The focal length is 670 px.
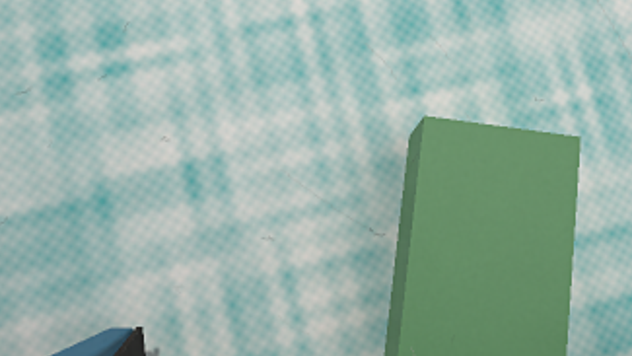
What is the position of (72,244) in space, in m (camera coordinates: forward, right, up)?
(0.121, -0.039, -0.011)

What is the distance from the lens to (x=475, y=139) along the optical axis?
10.1cm

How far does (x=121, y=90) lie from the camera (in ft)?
0.404

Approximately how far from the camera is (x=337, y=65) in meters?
0.123

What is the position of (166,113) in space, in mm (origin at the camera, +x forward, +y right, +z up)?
(123, -25, 12)

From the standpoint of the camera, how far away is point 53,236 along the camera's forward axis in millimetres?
121

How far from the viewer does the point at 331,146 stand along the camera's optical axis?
0.122 meters

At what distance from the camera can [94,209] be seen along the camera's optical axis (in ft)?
0.398

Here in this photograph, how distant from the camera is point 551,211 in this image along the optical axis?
10.0 cm

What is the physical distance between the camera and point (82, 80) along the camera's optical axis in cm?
12.4

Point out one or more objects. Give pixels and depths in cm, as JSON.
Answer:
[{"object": "block", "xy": [479, 304], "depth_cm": 9.9}]
